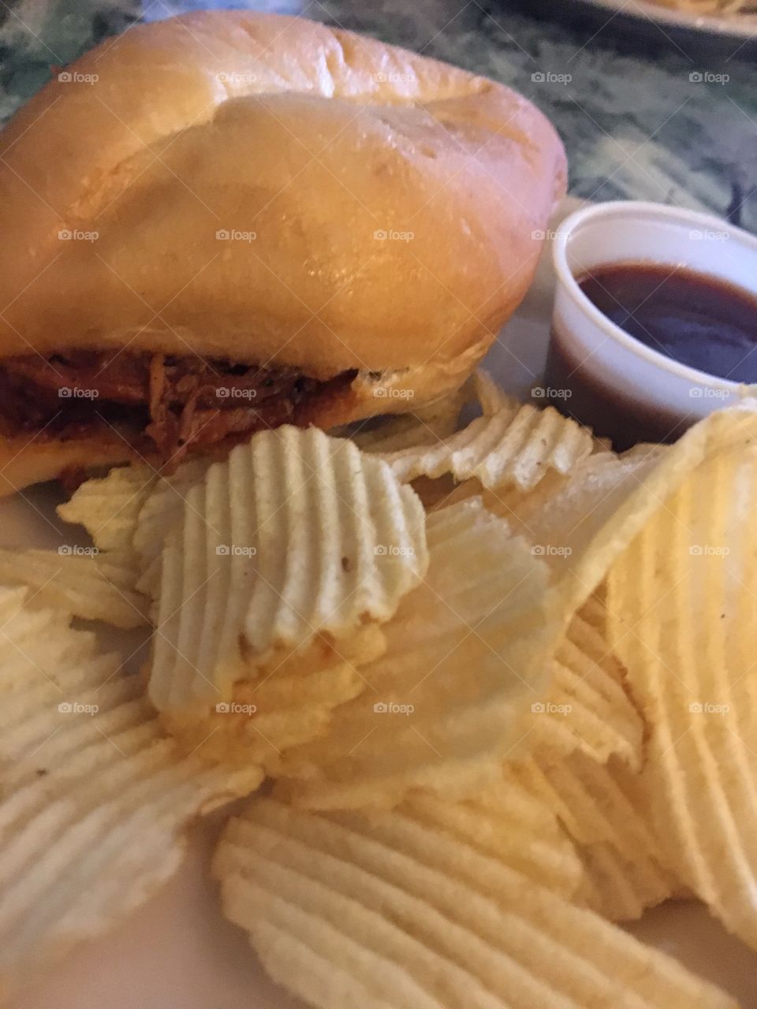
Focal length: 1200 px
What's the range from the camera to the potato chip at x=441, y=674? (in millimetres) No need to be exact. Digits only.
164
